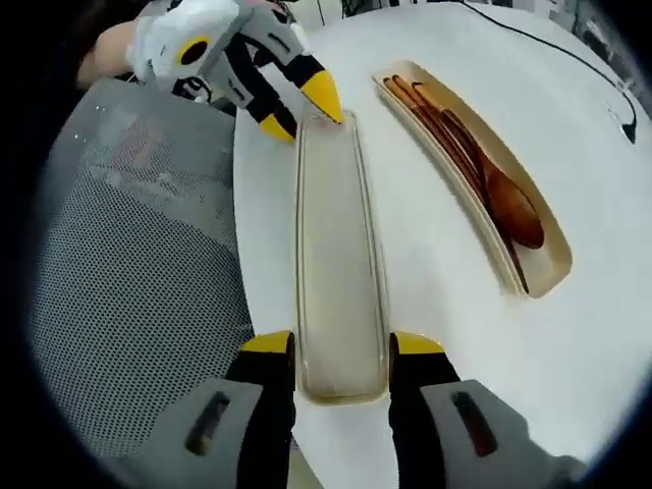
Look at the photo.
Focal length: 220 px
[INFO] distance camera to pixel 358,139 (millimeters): 166
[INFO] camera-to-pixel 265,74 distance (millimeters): 306
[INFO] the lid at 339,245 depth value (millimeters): 136
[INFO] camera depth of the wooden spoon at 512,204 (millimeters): 104
